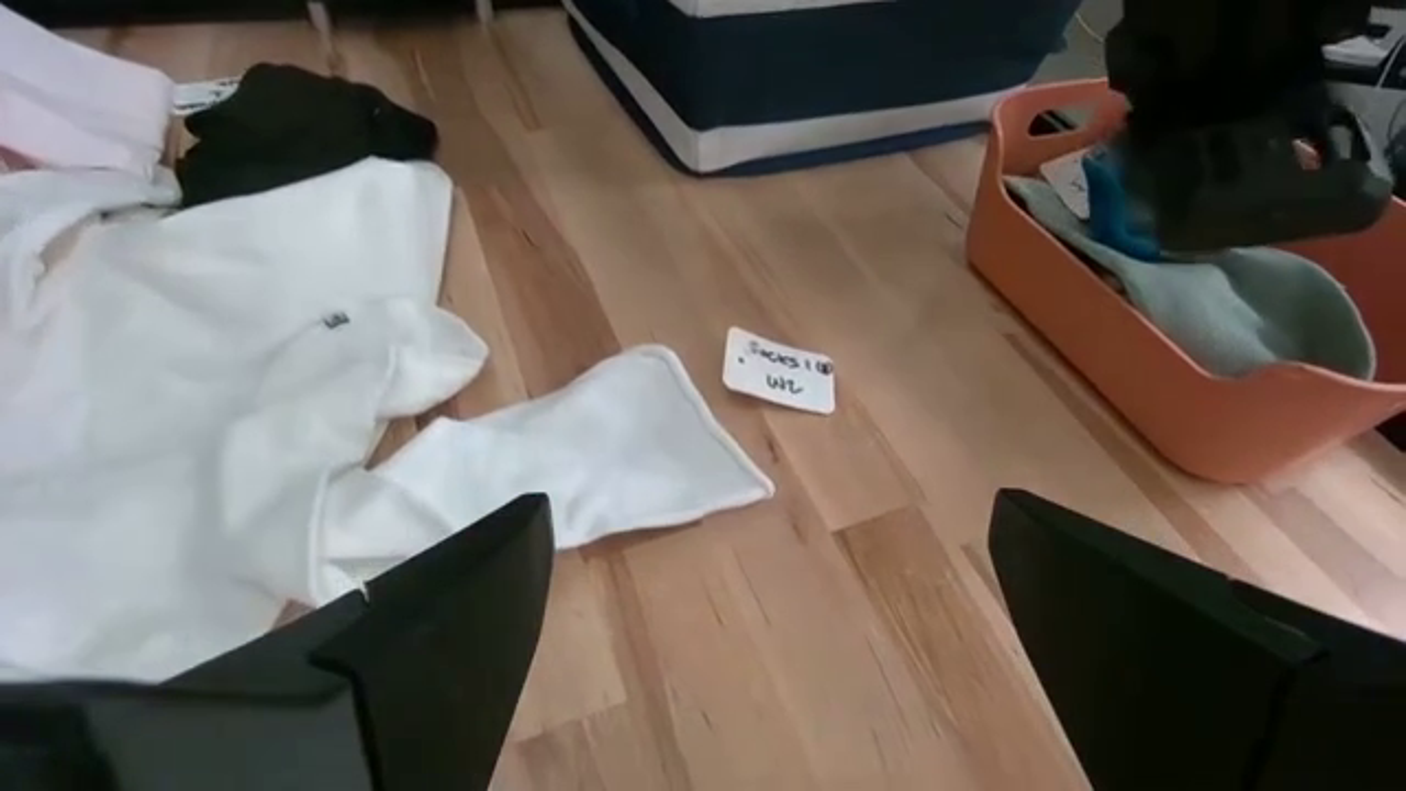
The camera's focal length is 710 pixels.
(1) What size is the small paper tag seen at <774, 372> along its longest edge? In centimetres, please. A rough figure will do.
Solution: 5 cm
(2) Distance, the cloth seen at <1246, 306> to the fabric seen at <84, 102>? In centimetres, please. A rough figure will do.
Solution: 54 cm
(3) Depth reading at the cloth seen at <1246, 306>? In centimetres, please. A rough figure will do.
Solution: 29 cm
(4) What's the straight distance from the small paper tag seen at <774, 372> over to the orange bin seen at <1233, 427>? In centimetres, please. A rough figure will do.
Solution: 18 cm
